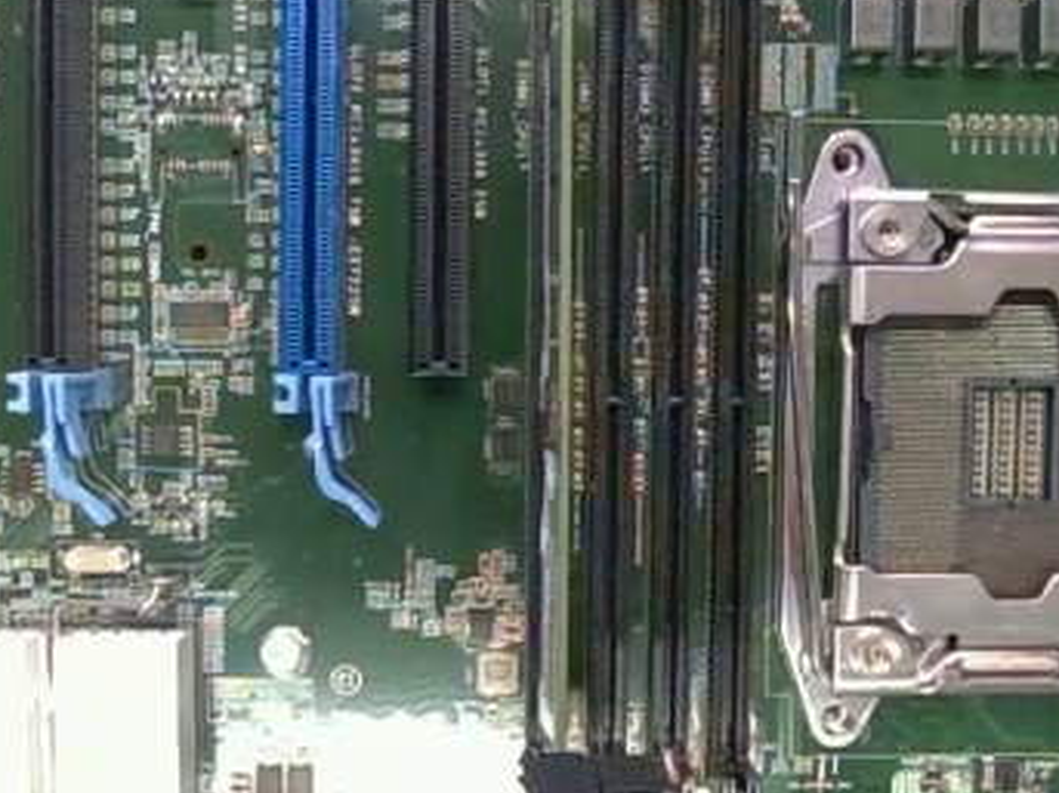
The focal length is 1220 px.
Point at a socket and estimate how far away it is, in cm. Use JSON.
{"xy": [1014, 433], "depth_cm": 20.2}
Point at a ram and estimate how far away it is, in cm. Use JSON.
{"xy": [551, 276], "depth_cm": 20.0}
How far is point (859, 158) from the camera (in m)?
0.201
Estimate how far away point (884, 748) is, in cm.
20.6
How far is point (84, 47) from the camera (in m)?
0.195
